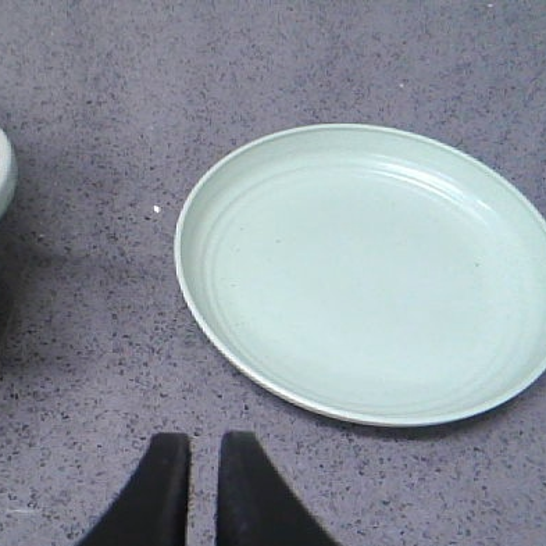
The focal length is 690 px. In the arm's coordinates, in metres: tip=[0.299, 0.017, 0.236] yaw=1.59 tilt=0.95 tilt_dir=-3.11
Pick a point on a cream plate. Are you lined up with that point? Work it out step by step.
Cream plate: at (363, 267)
Spot straight below the gripper: (207, 485)
Error right in the image ~ 0.087 m
Error up in the image ~ 0.184 m
Image right, in the arm's axes = (cos(yaw), sin(yaw)) = (cos(1.59), sin(1.59)) = (-0.019, 1.000)
Image up, in the arm's axes = (-sin(yaw), cos(yaw)) = (-1.000, -0.019)
Move = error right * image right + error up * image up = 0.087 * (-0.019, 1.000) + 0.184 * (-1.000, -0.019) = (-0.186, 0.084) m
Target = tip + move = (0.299, 0.017) + (-0.186, 0.084) = (0.113, 0.101) m
Distance to move = sqrt((-0.186)**2 + 0.084**2) = 0.204 m
Lined up (within 0.02 m)? 0.204 >= 0.02, so no
